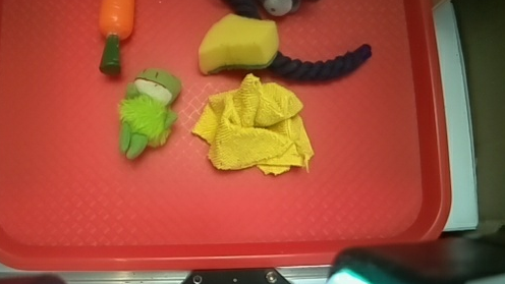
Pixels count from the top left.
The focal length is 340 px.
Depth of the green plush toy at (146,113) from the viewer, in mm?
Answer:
about 254 mm
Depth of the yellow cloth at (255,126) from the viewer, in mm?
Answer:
about 268 mm
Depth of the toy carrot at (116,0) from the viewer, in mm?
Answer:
about 268 mm
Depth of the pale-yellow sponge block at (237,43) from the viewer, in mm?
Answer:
about 249 mm
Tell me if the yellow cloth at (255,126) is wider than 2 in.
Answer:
yes
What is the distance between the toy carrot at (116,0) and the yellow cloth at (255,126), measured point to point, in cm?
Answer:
about 15.3 cm
